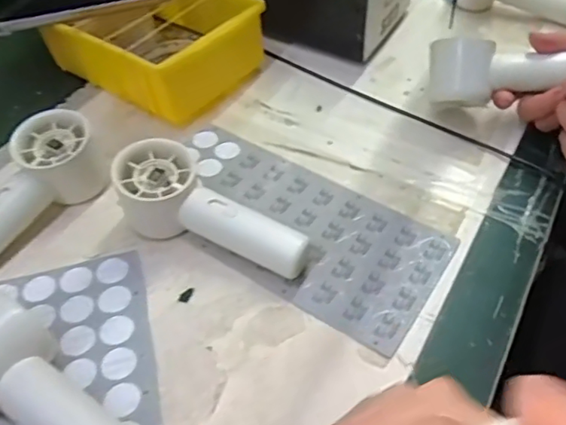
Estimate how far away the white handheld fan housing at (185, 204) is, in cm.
40.6
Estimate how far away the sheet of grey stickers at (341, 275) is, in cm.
43.5
